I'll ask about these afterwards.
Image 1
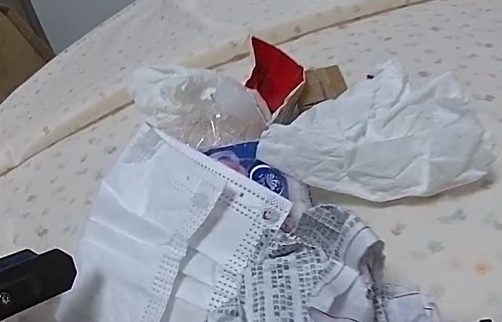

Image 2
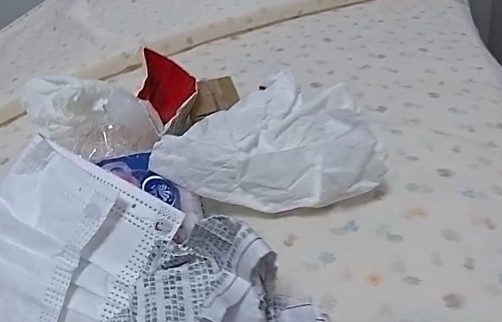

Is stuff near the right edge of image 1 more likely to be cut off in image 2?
no
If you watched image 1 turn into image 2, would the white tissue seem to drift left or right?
left
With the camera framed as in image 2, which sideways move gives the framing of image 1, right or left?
left
